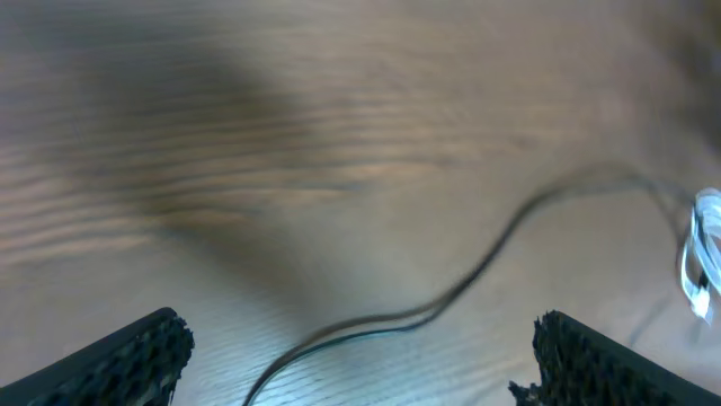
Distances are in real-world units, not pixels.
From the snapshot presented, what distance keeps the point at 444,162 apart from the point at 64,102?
28.1 centimetres

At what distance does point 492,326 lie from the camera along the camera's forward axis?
30.2 cm

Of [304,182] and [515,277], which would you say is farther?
[515,277]

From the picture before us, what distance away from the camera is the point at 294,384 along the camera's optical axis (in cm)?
25.5

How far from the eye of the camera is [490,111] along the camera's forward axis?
0.334m

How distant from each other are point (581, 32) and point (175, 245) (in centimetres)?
43.4

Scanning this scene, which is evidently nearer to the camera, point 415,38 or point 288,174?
point 288,174

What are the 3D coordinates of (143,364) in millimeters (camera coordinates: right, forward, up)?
(-49, 80, -35)

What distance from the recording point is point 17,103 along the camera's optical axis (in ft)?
0.777

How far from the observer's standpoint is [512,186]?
328 mm

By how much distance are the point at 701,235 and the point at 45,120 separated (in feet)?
1.934

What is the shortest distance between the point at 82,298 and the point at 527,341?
0.332 metres

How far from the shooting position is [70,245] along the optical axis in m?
0.233

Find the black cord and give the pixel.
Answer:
(487, 261)

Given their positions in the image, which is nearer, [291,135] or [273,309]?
[273,309]

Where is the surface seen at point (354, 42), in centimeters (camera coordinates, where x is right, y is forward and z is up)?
(-0.8, 30.8, 13.7)

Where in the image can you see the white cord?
[702, 254]

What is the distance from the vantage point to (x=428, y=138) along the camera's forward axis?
0.313 meters

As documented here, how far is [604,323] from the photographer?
13.07 inches
